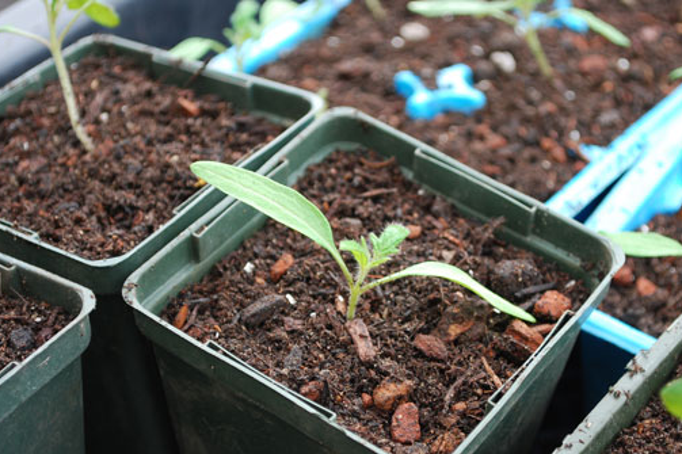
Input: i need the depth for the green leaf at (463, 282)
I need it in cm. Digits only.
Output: 21.5
